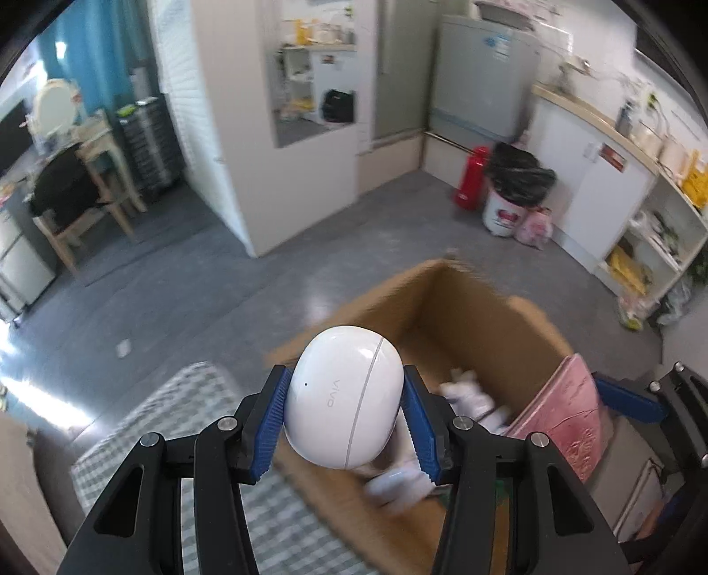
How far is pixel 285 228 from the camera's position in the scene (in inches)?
45.01

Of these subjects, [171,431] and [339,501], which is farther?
[171,431]

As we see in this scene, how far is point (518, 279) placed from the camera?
1.06m

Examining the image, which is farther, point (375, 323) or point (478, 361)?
point (478, 361)

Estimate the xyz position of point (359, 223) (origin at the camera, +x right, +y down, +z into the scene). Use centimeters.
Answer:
(7.2, -37.8, 125.7)

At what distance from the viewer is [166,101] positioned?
107.8cm

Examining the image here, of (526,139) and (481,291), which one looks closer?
(481,291)

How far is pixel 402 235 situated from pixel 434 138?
735 mm

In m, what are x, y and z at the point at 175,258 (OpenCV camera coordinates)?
(-0.850, -0.222, 1.167)

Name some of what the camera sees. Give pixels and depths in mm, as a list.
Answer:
- grey floor (199, 283): 1070 mm
- red cylinder (471, 179): 1188 mm
- black-bagged bin (513, 190): 962 mm
- checked-cloth tabletop (283, 531): 214 mm
- open cardboard box (478, 310): 290 mm
- white vivo earbud case (344, 396): 101 mm

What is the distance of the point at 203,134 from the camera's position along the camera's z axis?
0.76 m

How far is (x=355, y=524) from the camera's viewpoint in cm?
15.8

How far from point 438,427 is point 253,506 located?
0.28 m

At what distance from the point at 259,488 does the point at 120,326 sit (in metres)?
1.18

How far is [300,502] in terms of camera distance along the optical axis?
0.768 ft

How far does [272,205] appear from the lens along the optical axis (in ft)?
3.32

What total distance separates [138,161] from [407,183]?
5.791 feet

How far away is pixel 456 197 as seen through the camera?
1.34 meters
